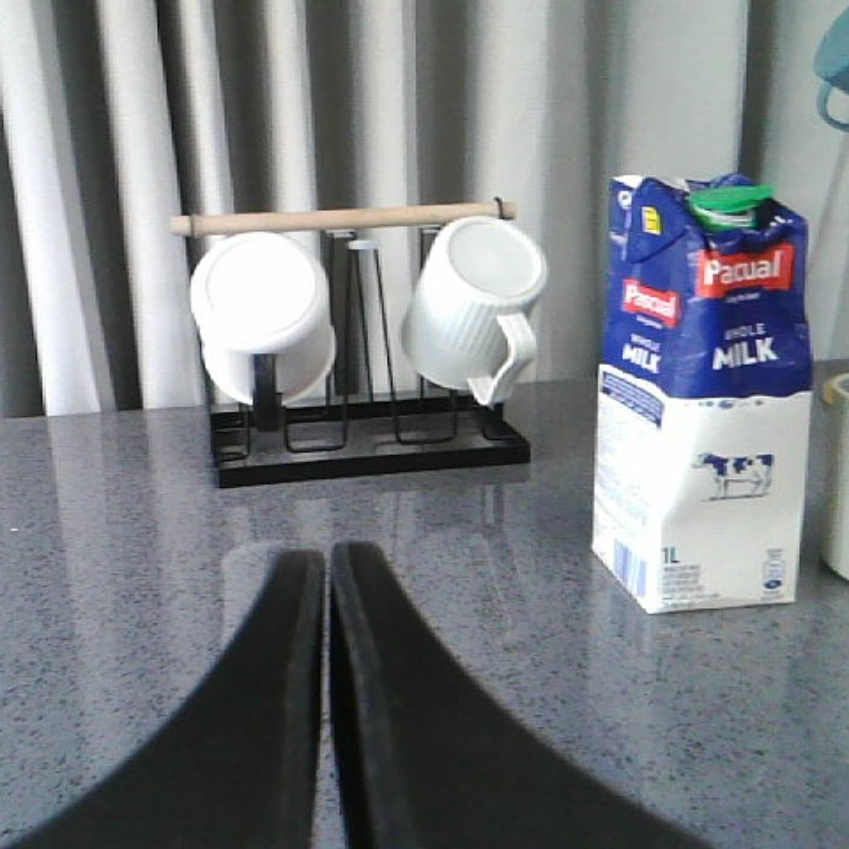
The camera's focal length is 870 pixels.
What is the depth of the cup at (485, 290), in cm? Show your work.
Real size ≈ 11.8 cm
Endpoints: (449, 388), (510, 226)
Size in pixels = √((510 − 449)² + (388 − 226)²) = 173 px
Depth = focal length × real size ÷ size in pixels = 870 × 11.8 ÷ 173 = 59.3 cm
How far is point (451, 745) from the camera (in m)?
0.07
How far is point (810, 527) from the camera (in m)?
0.49
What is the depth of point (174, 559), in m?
0.48
